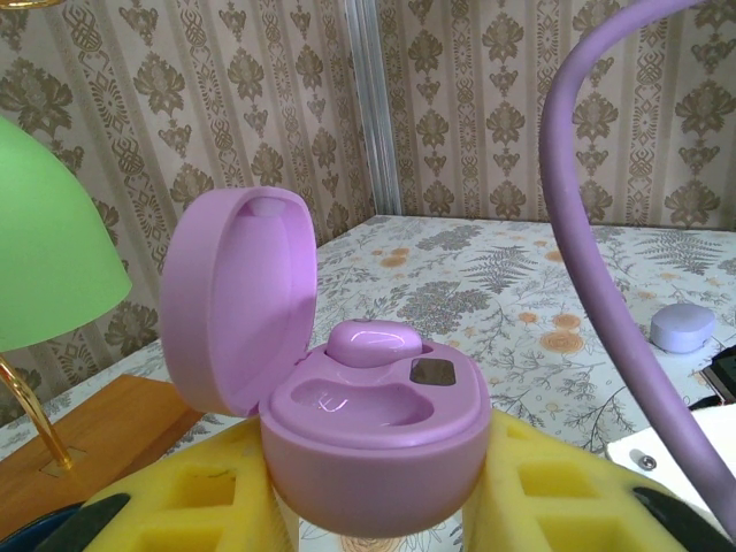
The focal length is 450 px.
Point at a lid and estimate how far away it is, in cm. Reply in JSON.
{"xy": [238, 278], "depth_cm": 8.7}
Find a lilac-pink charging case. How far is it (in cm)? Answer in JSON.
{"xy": [374, 453], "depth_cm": 6.0}
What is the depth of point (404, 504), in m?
0.063
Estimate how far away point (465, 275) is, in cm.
60.4
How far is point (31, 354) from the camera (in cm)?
47.1
